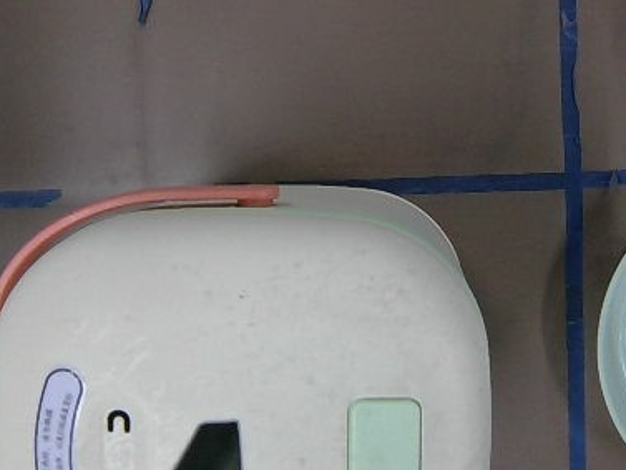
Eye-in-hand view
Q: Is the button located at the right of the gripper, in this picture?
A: No.
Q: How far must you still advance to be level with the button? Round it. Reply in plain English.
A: The remaining forward travel before the fingers are even with the button is 0.11 m.
